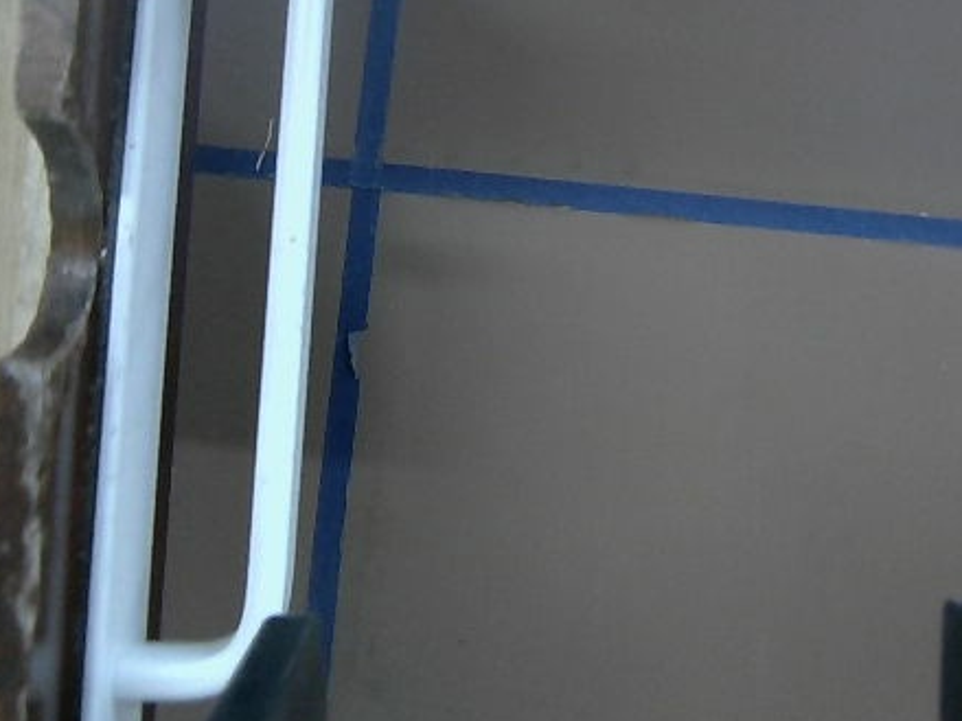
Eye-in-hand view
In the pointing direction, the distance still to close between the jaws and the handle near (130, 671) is 3 centimeters.
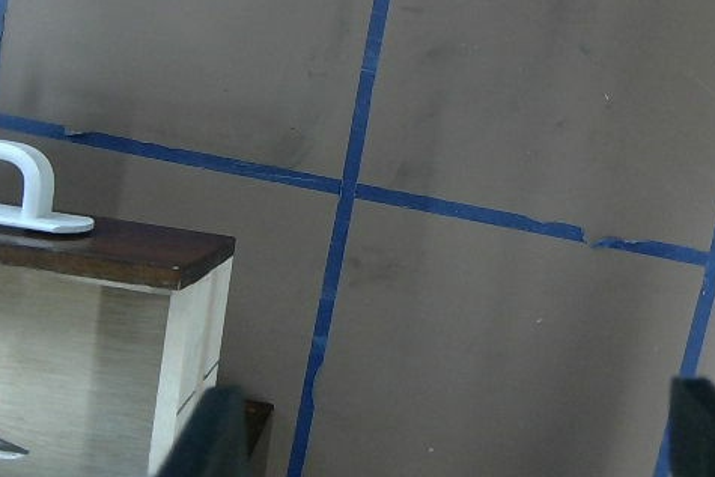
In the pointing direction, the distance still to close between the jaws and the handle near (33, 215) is 15 centimeters.
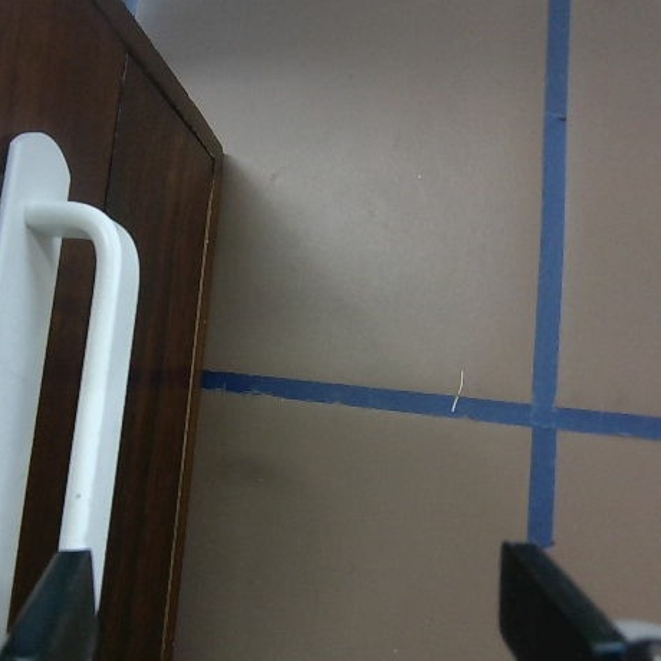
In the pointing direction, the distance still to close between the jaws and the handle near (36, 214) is 3 centimeters.
